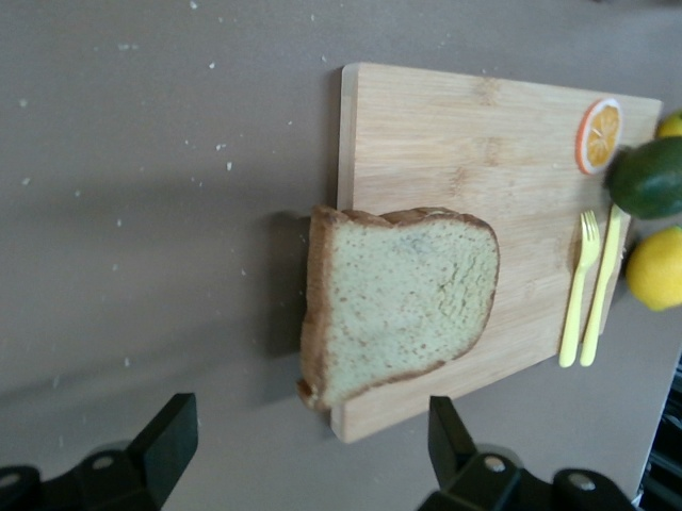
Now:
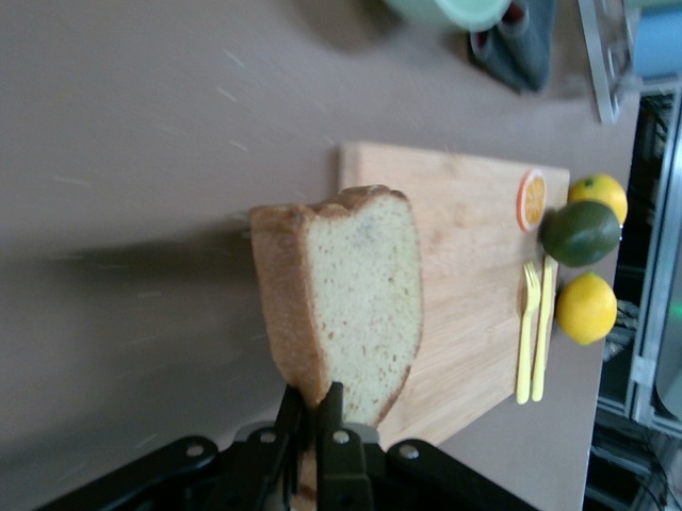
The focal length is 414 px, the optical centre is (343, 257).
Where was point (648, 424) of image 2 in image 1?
out of view
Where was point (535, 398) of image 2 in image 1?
[584, 363]
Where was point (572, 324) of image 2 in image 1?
[643, 285]
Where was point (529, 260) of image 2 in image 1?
[588, 208]
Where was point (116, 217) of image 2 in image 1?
[80, 145]
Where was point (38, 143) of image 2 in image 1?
out of view
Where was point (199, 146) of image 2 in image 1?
[167, 68]
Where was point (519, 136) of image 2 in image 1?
[591, 57]
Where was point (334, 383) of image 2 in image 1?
moved
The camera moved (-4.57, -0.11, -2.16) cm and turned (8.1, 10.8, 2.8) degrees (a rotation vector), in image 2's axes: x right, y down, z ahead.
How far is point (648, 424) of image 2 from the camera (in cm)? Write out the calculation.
Match in image 1: out of view, so can't triangulate
Estimated depth ≈ 120.7 cm
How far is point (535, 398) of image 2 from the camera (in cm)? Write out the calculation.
Match in image 1: (584, 363)
Lens distortion: small
Corrected for the turn = (584, 363) rotated by (-8.1, -10.8, -2.8) degrees = (502, 406)
Parallax in x = 502 - 535 = -33 px
Pixels from centre = 502 - 343 = 159 px
Depth = (focal length · move right - pixels from centre · move ahead) / parallax = (414 · (-4.57) - 159 · (-2.16)) / (-33) = (-1891.98 - (-343.44)) / (-33) = -1548.54 / (-33) = 46.9 cm
